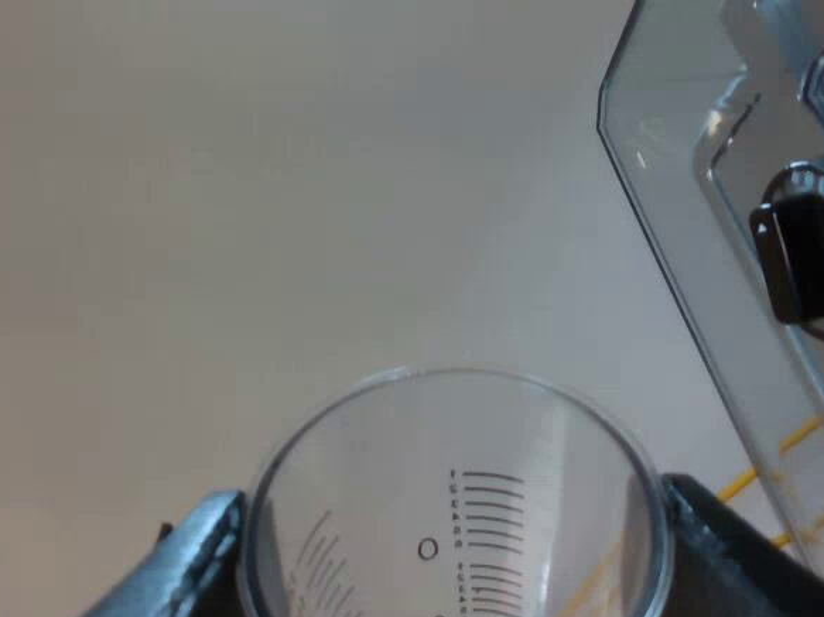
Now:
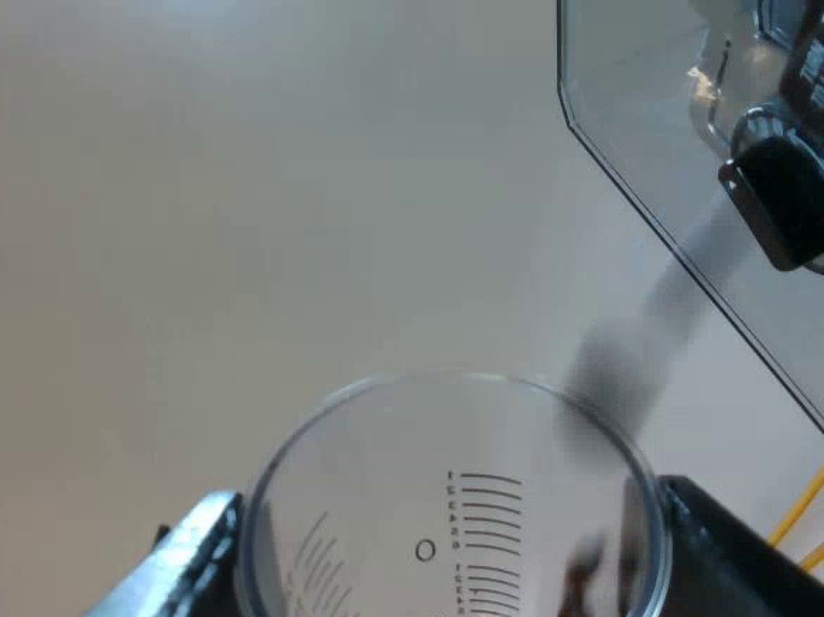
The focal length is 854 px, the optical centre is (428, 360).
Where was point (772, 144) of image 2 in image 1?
[810, 201]
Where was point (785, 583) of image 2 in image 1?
on the gripper
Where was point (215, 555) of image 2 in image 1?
on the gripper
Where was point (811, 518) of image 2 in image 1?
hidden
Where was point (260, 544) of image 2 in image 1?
on the gripper
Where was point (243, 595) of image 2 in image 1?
on the gripper
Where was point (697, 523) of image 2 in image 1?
on the gripper
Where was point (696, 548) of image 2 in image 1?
on the gripper
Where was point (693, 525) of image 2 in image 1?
on the gripper
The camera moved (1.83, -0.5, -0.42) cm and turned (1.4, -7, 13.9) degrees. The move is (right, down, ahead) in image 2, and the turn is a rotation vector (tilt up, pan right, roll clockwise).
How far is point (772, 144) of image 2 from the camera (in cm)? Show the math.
Match in image 1: (810, 201)
Lens distortion: small
With the camera's turn undone = (810, 201) rotated by (-1.4, 7, -13.9) degrees = (888, 108)
Shift in x = 888 − 772 = 116 px
Pixels from centre = 888 − 428 = 460 px
Depth = (focal length × move right − pixels from centre × move ahead) / shift = (854 × 1.83 − 460 × (-0.42)) / 116 = (1562.82 − (-193.2)) / 116 = 1756.02 / 116 = 15.1 cm
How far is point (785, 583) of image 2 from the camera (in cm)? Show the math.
Match in image 1: it moves with the camera, so can't triangulate
Depth ≈ 8.7 cm
